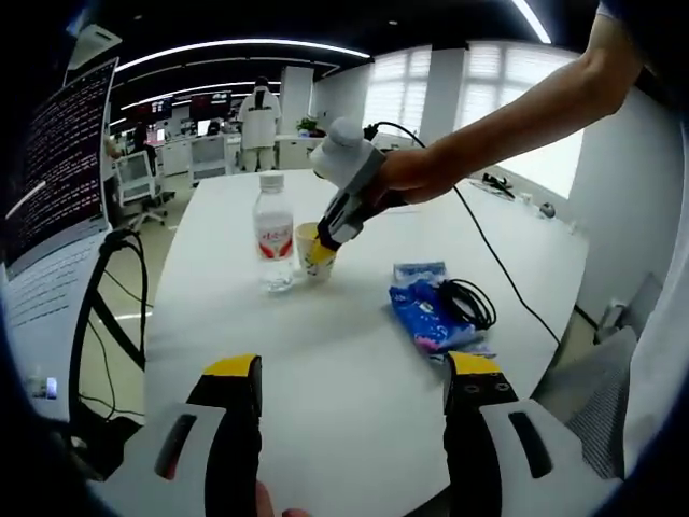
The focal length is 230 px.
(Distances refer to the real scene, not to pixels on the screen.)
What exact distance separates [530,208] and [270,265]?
1.785m

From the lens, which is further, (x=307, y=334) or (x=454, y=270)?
(x=454, y=270)

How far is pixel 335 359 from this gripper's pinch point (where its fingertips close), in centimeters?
15.2

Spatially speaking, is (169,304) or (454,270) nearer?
(169,304)

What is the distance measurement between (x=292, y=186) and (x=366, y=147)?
2.041ft

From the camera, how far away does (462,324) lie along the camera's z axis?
0.914ft

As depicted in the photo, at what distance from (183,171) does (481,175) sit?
5.744 meters

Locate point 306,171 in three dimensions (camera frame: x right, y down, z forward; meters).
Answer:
(-0.219, -0.404, 1.013)

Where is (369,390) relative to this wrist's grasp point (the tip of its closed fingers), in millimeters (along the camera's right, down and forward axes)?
(22, 99, 100)

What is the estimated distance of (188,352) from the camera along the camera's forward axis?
21.9cm

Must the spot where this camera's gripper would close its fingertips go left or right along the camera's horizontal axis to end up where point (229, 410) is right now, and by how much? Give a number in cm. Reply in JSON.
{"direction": "left", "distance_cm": 4.1}

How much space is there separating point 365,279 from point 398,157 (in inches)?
8.54

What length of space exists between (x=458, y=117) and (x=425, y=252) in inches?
118.06

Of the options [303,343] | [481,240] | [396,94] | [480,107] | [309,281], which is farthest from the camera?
[396,94]

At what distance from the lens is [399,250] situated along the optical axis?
1.622 feet

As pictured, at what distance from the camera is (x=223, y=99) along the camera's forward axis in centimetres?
226.8

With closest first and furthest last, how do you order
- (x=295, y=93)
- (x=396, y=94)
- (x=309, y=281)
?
(x=309, y=281)
(x=396, y=94)
(x=295, y=93)

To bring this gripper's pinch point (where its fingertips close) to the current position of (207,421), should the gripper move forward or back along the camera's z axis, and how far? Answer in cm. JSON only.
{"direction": "back", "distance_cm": 7.6}

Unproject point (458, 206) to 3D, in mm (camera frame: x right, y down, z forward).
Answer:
(441, -213, 866)

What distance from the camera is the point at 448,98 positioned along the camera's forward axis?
2.452 metres

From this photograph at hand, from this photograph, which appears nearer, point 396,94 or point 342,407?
point 342,407

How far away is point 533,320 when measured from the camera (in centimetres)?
33.2

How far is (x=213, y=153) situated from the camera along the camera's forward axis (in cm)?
193.7

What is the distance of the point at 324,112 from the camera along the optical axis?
552.6 centimetres

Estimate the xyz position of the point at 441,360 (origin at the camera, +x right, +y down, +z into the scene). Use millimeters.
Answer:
(103, 119, 231)

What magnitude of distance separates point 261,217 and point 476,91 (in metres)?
3.248

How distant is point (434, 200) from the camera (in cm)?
87.7
